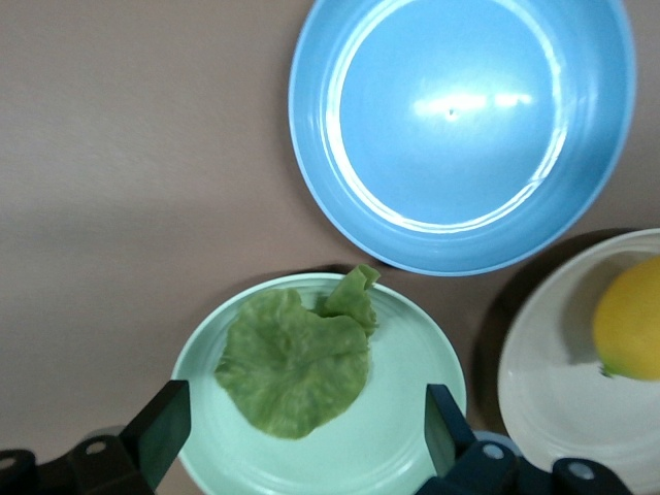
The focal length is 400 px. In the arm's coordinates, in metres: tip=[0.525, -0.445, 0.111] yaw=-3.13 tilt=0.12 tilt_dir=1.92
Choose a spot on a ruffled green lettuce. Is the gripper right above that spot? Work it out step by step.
Ruffled green lettuce: at (293, 361)
Spot straight below the gripper: (311, 320)
Offset right in the picture ≈ -0.013 m
Offset up in the picture ≈ -0.034 m
Picture right, in the arm's axes = (cos(yaw), sin(yaw)) = (cos(-3.13), sin(-3.13)) = (-1.000, -0.012)
Picture up, in the arm's axes = (-sin(yaw), cos(yaw)) = (0.012, -1.000)
Move = offset right × picture right + offset up × picture up = -0.013 × (-1.000, -0.012) + (-0.034) × (0.012, -1.000) = (0.013, 0.034) m
Goal = tip + move = (0.525, -0.445) + (0.013, 0.034) = (0.538, -0.411) m
Distance to move = √(0.013² + 0.034²) = 0.036 m
Lined up (within 0.02 m)? 0.036 ≥ 0.02, so no
